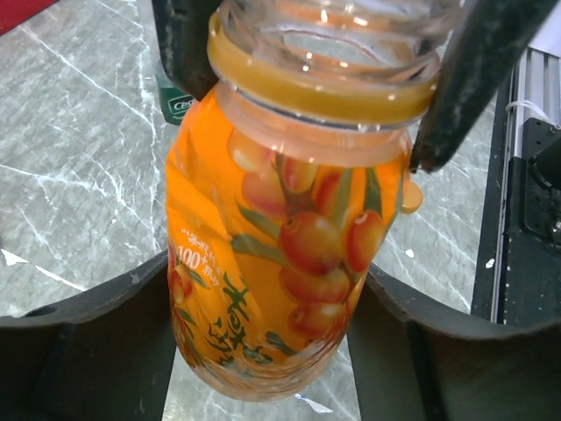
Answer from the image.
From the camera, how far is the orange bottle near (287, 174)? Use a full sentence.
The depth of the orange bottle is 53 mm.
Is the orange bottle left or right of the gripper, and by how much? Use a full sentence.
The left/right displacement of the orange bottle relative to the tool tip is 8 mm to the right.
